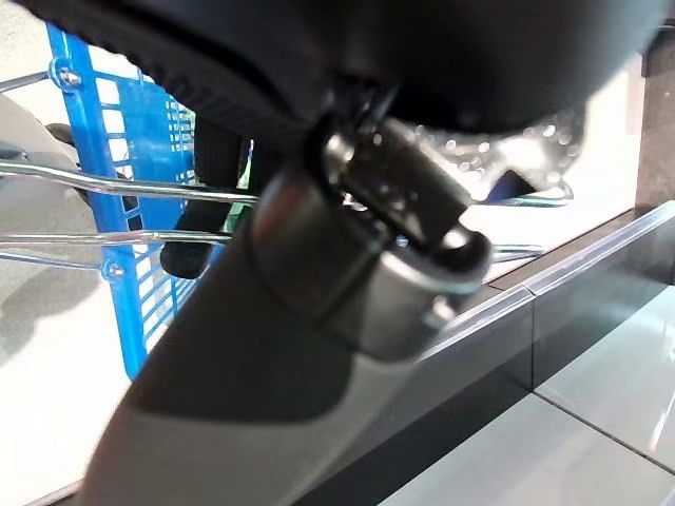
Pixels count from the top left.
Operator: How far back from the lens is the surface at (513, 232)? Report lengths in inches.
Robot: roughly 34.9 inches
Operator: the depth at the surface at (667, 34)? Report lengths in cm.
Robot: roughly 91.6 centimeters
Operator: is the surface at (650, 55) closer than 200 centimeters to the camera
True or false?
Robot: true
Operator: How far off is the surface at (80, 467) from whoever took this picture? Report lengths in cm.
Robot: roughly 51.7 centimeters
